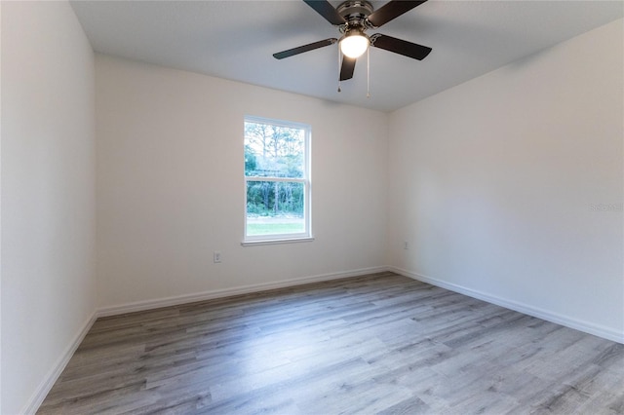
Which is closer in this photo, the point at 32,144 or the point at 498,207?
the point at 32,144

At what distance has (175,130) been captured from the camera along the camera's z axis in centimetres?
288

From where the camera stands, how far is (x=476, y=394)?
156 centimetres

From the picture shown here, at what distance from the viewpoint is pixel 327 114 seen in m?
3.76

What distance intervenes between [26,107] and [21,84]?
11 centimetres

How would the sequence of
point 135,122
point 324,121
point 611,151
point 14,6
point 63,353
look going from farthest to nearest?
point 324,121 → point 135,122 → point 611,151 → point 63,353 → point 14,6

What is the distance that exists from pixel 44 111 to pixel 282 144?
2312mm

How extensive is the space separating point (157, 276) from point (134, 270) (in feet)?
0.72

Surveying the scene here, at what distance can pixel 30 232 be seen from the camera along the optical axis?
143cm

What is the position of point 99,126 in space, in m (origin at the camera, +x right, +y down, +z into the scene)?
(-2.02, -0.78, 2.59)

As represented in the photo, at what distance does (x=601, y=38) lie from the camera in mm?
2184

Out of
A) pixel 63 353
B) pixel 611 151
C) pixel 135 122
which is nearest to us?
pixel 63 353

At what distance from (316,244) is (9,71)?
3.08 meters

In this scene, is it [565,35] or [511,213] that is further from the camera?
[511,213]

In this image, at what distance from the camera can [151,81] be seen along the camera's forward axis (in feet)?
9.09

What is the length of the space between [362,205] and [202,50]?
2761 mm

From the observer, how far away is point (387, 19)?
5.77ft

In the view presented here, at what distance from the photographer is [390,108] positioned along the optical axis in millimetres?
4094

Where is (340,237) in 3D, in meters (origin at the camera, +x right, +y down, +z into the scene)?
(0.41, 0.43, 3.92)

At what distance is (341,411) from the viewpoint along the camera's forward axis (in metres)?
1.43

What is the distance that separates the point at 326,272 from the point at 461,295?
1679mm

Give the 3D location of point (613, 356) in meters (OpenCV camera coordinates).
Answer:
(2.15, 1.06, 1.94)
